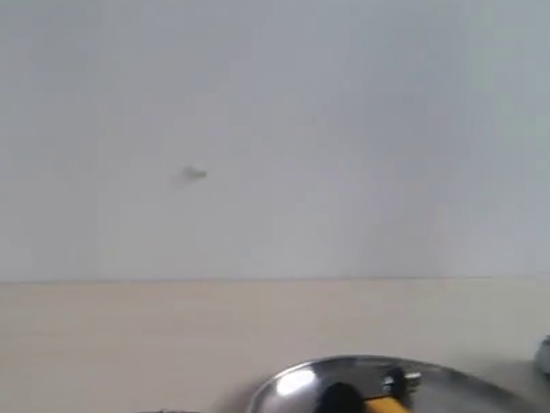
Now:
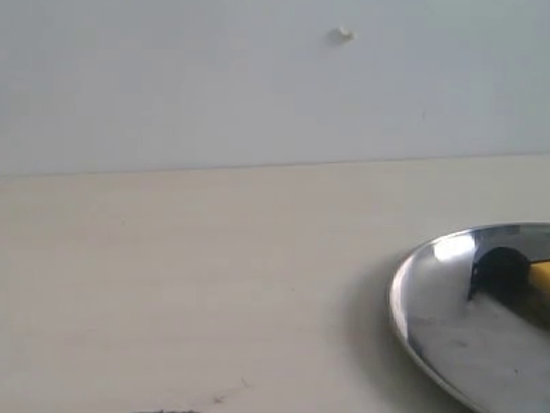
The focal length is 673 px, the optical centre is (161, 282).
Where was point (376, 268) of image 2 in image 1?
[231, 396]
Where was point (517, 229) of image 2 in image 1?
[354, 363]
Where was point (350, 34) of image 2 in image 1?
[204, 173]
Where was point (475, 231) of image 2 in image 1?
[317, 363]
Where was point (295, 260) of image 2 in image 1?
[156, 388]
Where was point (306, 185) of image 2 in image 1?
[169, 306]
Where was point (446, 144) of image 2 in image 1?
[295, 268]
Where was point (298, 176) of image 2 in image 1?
[161, 295]
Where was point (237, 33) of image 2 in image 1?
[104, 162]
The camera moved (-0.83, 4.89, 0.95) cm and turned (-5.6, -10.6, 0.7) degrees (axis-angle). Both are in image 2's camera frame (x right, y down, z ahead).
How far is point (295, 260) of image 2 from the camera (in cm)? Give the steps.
Match in image 1: (156, 388)
Lens distortion: small
Without the rotation = (156, 388) rotated by (5.6, 10.6, -0.7) degrees = (282, 322)
Disparity in y = 322 - 260 = 62 px
Pixels from centre = 322 - 282 = 40 px
Depth = (focal length · move down - pixels from centre · move ahead) / disparity = (673 · 4.89 - 40 · 0.95) / 62 = (3290.97 - 38) / 62 = 3252.97 / 62 = 52.5 cm
